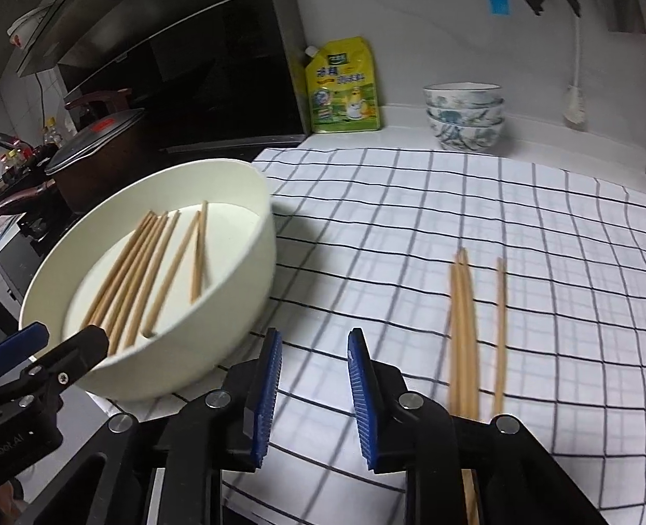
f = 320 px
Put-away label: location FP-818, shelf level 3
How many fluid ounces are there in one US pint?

There are 16 US fluid ounces in one US pint.

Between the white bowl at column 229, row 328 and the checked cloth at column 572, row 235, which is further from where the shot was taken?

The checked cloth.

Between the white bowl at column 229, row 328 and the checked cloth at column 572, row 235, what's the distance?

349 mm.

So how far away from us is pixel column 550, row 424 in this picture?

152 mm.

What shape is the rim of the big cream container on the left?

Its rim is round.

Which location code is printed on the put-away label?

Location FP-818

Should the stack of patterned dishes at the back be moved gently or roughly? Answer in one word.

Gently

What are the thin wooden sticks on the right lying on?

They are lying on a white cloth with dark grid lines.

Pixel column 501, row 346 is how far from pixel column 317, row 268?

175 mm.

